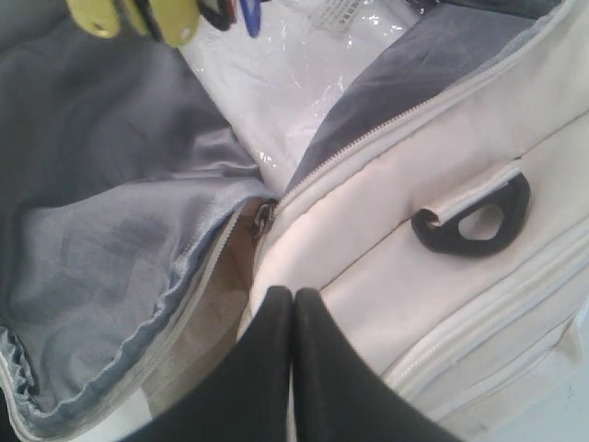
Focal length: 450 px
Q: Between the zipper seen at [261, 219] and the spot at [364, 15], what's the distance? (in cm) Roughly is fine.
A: 21 centimetres
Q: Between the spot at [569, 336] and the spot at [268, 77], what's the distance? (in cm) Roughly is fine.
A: 27 centimetres
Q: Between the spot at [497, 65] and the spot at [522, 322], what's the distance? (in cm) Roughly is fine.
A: 10 centimetres
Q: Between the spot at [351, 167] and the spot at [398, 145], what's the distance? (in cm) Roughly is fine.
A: 2 centimetres
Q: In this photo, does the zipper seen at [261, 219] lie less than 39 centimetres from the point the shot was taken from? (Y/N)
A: Y
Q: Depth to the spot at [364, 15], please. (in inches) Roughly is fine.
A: 13 inches
